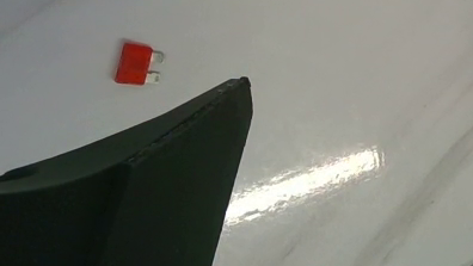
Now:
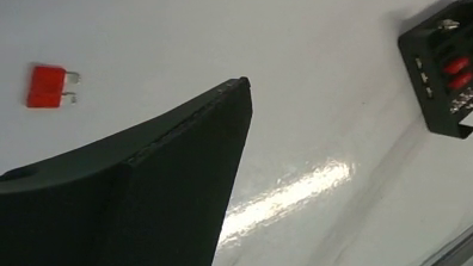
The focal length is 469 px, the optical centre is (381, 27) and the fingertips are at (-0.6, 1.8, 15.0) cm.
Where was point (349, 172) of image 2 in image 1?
[405, 173]
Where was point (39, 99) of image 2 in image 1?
[127, 75]
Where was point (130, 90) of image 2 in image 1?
[209, 73]
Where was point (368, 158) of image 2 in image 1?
[425, 160]
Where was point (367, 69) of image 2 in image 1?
[434, 70]
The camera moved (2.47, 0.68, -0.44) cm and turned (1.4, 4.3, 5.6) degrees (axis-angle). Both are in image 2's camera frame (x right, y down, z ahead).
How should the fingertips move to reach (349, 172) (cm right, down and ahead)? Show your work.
Match in image 1: (405, 173)
Lens distortion: small
Without the rotation = (405, 173) rotated by (-1.4, -4.3, -5.6) degrees = (385, 184)
Shift in x = 385 − 349 = 36 px
Pixels from centre = 385 − 381 = 4 px
Depth = (focal length × move right − pixels from centre × move ahead) / shift = (469 × 2.47 − 4 × (-0.44)) / 36 = (1158.43 − (-1.76)) / 36 = 1160.19 / 36 = 32.2 cm
Right of the camera = (x − centre x) × depth / focal length = (349 − 381) × 32.2 / 469 = -2.2 cm
Down from the camera = (y − centre y) × depth / focal length = (172 − 27) × 32.2 / 469 = 10.0 cm
From the fingertips = (right, down, depth) − fingertips = (-2.2, 10.0, 32.2) − (-0.6, 1.8, 15.0) = (-1.6, 8.2, 17.2) cm
Would the fingertips close on that exact spot? no
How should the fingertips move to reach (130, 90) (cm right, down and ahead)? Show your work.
Match in image 1: (209, 73)
Lens distortion: small
Without the rotation = (209, 73) rotated by (-1.4, -4.3, -5.6) degrees = (173, 105)
Shift in x = 173 − 130 = 43 px
Pixels from centre = 173 − 381 = -208 px
Depth = (focal length × move right − pixels from centre × move ahead) / shift = (469 × 2.47 − (-208) × (-0.44)) / 43 = (1158.43 − 91.52) / 43 = 1066.91 / 43 = 24.8 cm
Right of the camera ≈ -13.4 cm
Down from the camera ≈ 3.4 cm
From the fingertips = (right, down, depth) − fingertips = (-13.4, 3.4, 24.8) − (-0.6, 1.8, 15.0) = (-12.8, 1.6, 9.8) cm
Would the fingertips close on that exact spot? no
